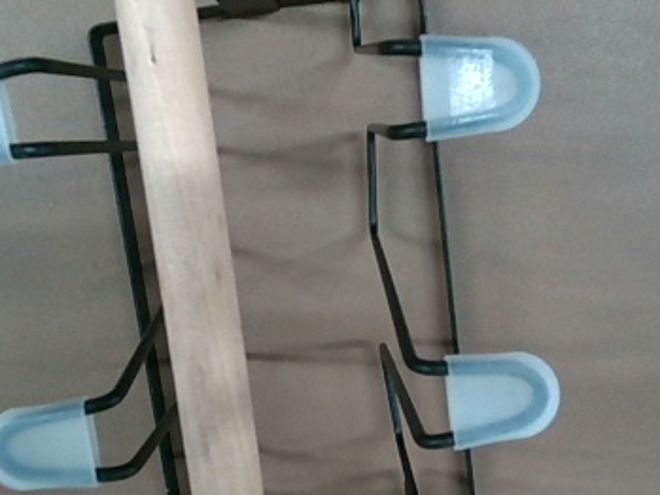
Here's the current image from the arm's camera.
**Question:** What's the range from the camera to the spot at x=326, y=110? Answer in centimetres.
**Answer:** ~29.6cm.

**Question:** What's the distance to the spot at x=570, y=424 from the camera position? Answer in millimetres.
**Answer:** ~313mm.

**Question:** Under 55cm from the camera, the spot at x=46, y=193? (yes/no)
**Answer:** Yes.

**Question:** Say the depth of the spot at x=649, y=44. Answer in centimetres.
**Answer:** ~28.8cm.

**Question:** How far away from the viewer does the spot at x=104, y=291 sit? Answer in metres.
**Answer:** ~0.310m.

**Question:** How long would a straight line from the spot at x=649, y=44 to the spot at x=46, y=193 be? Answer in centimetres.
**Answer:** ~25.1cm.

